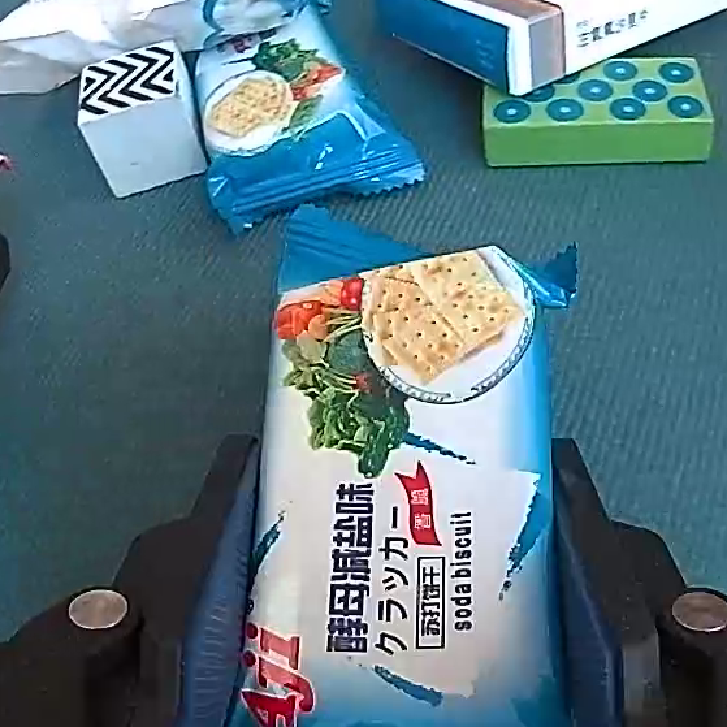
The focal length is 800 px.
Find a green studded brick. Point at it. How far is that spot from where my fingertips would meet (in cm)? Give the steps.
Where the fingertips would meet: pixel (403, 468), depth: about 12.9 cm
Green studded brick: pixel (641, 109), depth: about 19.8 cm
Ahead = object depth - fingertip depth = 19.8 - 12.9 = 6.9 cm
Right of the fingertips: about 6.2 cm
Down from the fingertips: about -7.2 cm
Total distance = sqrt(ahead^2 + right^2 + down^2) = sqrt(6.9^2 + 6.2^2 + (-7.2)^2) = 11.7 cm
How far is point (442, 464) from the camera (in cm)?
10.3
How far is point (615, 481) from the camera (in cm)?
14.8
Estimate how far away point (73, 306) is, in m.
0.20
